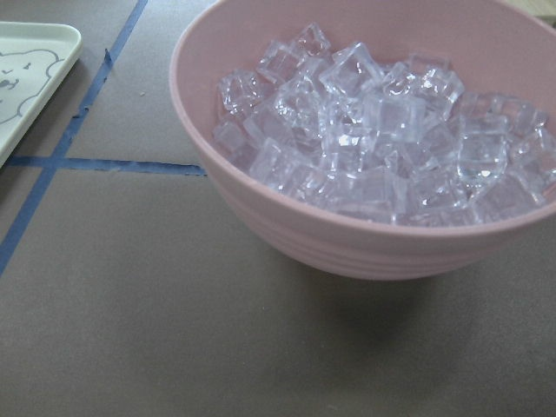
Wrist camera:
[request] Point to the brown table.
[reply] (174,331)
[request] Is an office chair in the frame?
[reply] no
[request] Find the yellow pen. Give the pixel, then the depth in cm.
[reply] I don't see any yellow pen in this image.
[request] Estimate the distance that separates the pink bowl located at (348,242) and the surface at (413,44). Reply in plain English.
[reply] 18.7 centimetres
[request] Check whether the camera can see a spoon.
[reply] no
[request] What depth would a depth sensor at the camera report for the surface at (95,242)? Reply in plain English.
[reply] Estimated at 24.0 centimetres.
